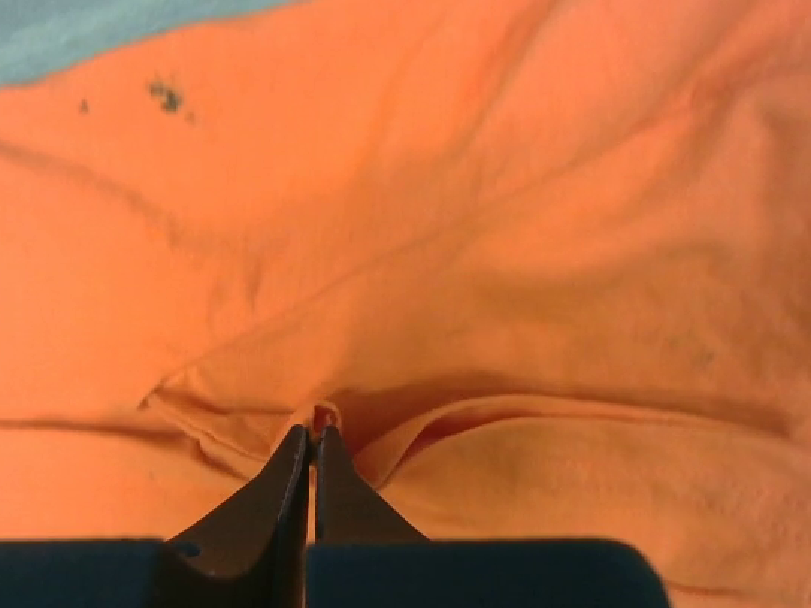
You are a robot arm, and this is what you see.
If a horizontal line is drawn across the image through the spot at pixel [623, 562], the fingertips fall above it.
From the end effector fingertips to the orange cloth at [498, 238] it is 66 mm.
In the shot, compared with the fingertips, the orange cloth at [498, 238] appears higher.
